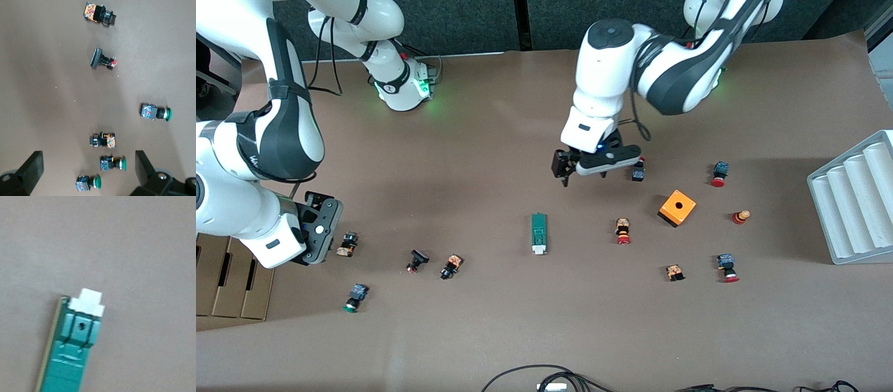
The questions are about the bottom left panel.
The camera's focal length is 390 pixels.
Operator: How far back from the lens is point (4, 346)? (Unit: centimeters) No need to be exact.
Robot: That's 46cm.
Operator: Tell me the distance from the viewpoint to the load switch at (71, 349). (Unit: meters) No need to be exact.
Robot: The camera is 0.46m from the load switch at (71, 349).
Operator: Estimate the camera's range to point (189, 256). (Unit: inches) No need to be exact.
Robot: Roughly 22in.
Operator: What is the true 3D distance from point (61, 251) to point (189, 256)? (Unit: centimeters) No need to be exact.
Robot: 18cm
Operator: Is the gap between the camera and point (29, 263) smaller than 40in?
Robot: Yep.
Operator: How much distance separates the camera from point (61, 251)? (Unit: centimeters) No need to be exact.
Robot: I'd estimate 49cm.
